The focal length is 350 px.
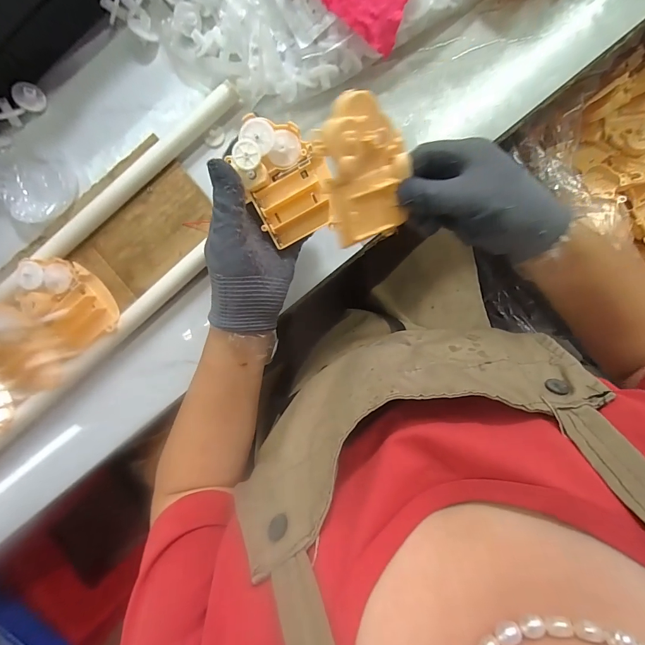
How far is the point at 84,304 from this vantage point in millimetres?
348

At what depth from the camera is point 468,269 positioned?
48.8 centimetres

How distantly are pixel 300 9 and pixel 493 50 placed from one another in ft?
0.658

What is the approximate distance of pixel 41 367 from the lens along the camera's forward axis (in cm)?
35.5

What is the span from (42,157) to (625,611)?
56.3 centimetres

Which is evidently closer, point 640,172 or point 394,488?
point 394,488

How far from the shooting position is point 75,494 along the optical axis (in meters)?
0.724

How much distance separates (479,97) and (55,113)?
0.453 meters

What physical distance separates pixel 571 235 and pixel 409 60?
10.00 inches

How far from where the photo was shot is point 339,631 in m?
0.156

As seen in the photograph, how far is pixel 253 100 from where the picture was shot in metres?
0.361

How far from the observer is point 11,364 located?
1.169 ft

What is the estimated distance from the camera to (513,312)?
22.70 inches

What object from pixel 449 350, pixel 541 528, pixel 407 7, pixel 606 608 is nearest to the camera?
pixel 606 608

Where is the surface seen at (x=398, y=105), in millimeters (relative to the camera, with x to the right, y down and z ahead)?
(79, -227, 368)

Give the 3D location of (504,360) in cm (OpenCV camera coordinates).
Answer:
(12.2, 2.5, 23.5)

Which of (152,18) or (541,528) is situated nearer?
(541,528)

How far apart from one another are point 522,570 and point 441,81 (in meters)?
0.420

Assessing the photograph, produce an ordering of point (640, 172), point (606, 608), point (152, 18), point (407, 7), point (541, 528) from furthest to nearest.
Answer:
point (640, 172)
point (152, 18)
point (407, 7)
point (541, 528)
point (606, 608)

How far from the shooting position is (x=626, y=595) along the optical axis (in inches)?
5.48

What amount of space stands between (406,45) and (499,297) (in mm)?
394

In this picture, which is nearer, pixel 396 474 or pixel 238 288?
pixel 396 474

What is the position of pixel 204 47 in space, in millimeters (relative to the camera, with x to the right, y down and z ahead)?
(-120, -280, 358)
